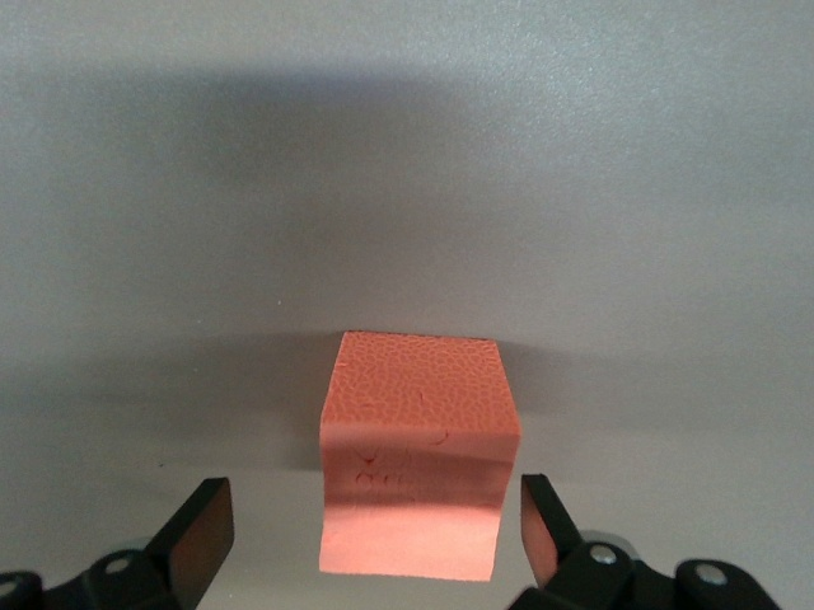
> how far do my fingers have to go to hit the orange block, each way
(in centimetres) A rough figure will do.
right by 1 cm, then up by 3 cm, then back by 2 cm
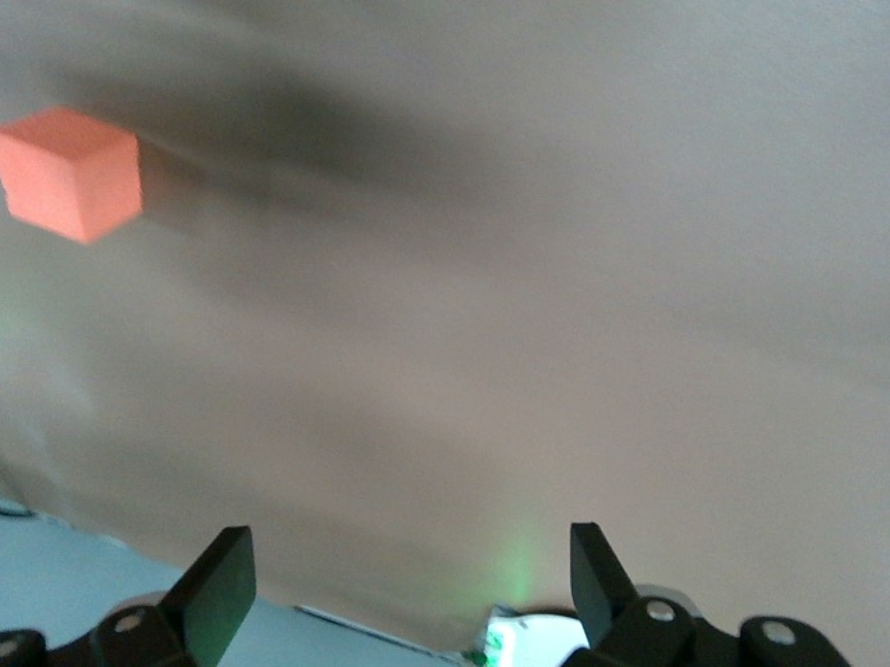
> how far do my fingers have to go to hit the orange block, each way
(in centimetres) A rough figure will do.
left by 23 cm, then up by 15 cm, then forward by 20 cm
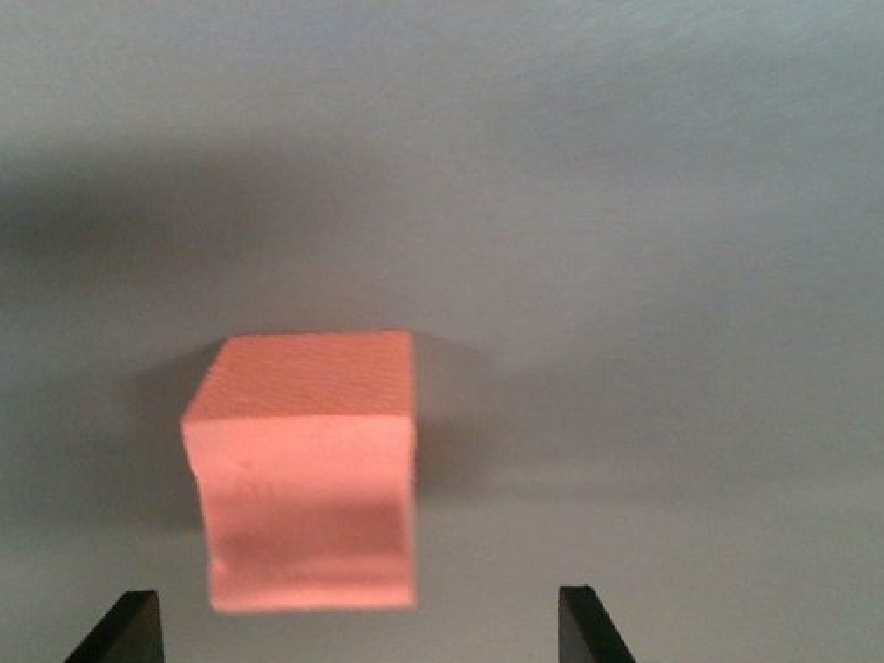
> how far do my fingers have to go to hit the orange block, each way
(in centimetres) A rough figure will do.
left by 2 cm, then up by 4 cm, then forward by 1 cm
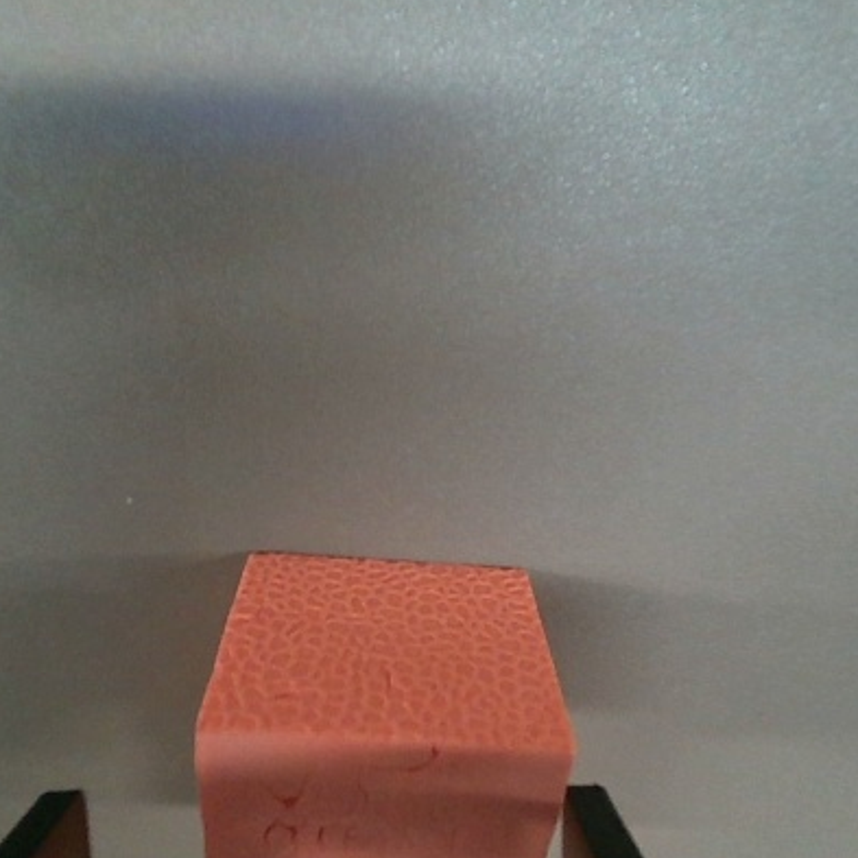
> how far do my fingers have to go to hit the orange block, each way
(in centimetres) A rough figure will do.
right by 1 cm, then up by 3 cm, then back by 3 cm
